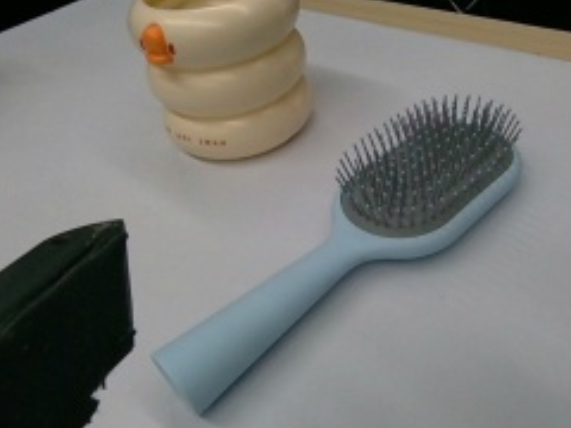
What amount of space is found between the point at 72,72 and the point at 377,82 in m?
0.287

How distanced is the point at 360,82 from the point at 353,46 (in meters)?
0.066

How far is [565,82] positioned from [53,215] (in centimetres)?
35.3

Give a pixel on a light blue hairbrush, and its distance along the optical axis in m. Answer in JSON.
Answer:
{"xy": [362, 229], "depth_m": 0.249}

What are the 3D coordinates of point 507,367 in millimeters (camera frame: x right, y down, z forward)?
(90, 62, 203)

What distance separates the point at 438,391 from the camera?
20.2cm

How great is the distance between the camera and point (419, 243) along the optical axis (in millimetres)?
239

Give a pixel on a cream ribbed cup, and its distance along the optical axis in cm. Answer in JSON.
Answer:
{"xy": [224, 60], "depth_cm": 29.2}

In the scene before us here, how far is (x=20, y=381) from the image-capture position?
0.065 metres

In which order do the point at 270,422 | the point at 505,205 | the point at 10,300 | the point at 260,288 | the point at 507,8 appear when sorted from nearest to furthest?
the point at 10,300
the point at 270,422
the point at 260,288
the point at 505,205
the point at 507,8

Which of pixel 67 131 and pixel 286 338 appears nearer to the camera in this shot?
pixel 286 338

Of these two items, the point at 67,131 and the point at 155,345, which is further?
the point at 67,131

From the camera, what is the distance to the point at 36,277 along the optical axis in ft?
0.232

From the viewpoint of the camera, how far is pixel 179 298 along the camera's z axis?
0.264 metres

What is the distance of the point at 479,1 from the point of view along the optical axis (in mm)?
1563

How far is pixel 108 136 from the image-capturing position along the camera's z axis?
1.292 ft

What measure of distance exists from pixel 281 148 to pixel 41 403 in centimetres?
28.5

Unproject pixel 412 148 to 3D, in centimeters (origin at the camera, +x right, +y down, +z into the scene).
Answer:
(7.0, -3.6, 27.8)

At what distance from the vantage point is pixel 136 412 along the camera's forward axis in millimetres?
222
